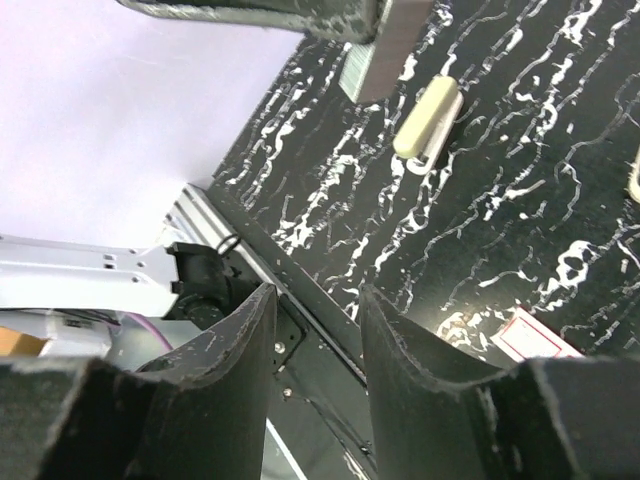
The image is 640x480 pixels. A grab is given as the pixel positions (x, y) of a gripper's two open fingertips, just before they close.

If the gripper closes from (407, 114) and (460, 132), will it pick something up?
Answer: Yes

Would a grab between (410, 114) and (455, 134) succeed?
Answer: Yes

